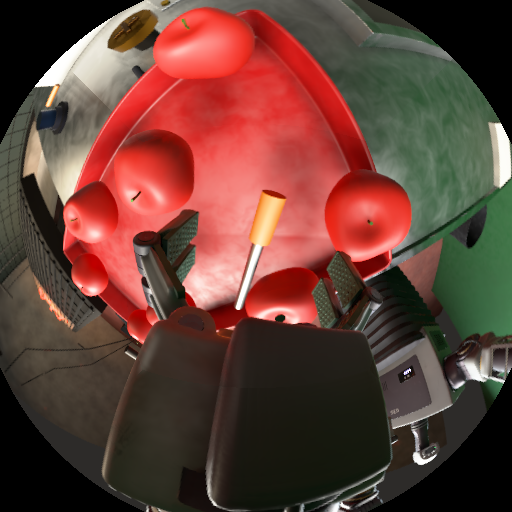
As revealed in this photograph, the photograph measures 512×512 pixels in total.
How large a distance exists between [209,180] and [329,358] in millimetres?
278

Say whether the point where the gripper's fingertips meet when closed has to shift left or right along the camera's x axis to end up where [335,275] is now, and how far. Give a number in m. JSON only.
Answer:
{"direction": "right", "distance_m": 0.056}

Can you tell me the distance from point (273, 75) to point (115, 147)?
1.002 ft

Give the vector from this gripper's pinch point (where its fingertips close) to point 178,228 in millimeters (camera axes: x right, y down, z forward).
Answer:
(-52, -17, -45)

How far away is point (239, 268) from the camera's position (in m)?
0.343

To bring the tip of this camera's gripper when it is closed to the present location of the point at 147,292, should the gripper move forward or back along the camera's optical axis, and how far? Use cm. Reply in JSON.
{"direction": "back", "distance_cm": 4.9}

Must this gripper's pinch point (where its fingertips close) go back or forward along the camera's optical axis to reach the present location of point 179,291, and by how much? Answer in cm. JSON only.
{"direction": "back", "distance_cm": 7.9}

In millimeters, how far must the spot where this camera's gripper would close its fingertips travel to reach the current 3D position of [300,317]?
104

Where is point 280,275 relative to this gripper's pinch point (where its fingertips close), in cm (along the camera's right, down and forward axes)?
(2.4, 2.3, 6.7)

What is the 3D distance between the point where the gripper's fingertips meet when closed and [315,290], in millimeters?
60

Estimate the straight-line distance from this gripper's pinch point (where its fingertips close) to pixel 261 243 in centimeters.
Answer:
6.0

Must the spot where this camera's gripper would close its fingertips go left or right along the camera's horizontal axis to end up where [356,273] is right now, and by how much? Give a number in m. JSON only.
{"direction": "right", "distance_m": 0.064}

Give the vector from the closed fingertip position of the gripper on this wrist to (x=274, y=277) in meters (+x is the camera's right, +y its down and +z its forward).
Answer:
(0.017, 0.025, 0.067)

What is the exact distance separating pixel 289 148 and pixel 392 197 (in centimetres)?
16.8

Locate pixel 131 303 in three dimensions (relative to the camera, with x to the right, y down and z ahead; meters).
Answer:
(-0.434, 0.166, 0.458)

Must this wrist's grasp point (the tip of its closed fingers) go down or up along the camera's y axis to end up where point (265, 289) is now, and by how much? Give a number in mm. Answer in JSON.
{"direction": "down", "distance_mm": 39}

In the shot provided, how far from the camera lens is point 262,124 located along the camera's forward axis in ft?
0.637

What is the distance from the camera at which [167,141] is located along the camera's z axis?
3.98 inches

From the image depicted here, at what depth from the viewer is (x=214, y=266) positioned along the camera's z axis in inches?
13.57

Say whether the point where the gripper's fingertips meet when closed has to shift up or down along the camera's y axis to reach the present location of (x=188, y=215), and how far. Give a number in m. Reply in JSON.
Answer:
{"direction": "up", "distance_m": 0.028}
